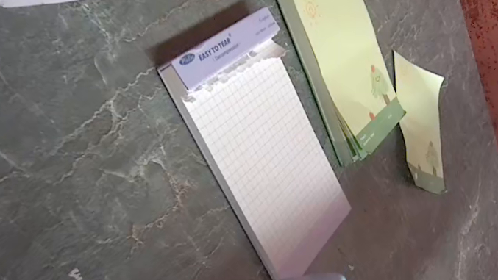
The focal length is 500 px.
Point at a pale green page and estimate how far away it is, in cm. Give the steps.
Location: (416, 82)
Opposite edges: (418, 67), (424, 188)
Span in pixels = sqrt((424 - 418)^2 + (188 - 67)^2) = 121 px
Real span ≈ 11.8 cm
Depth = focal length * real span / span in pixels = 500 * 11.8 / 121 = 48.8 cm
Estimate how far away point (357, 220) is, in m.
0.392
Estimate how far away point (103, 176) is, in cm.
23.1
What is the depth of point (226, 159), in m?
0.283
